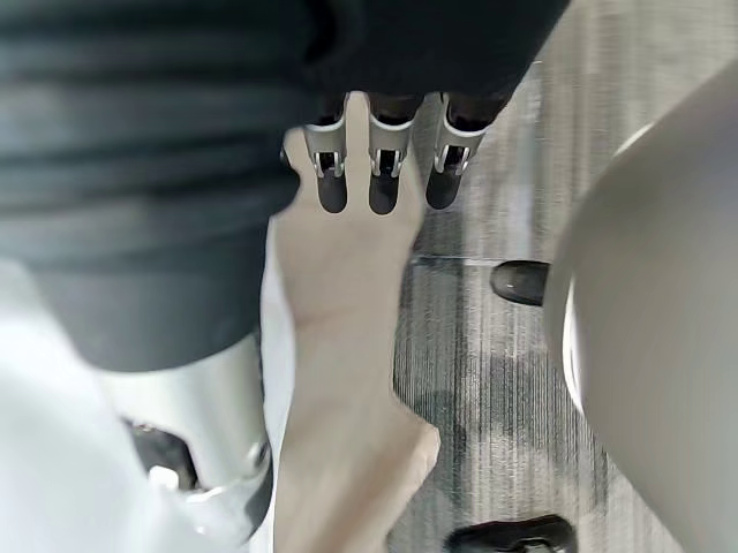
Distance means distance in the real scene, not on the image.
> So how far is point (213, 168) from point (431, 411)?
around 60.4cm
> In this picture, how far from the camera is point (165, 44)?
around 4.0cm
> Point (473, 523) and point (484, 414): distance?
around 18.0cm
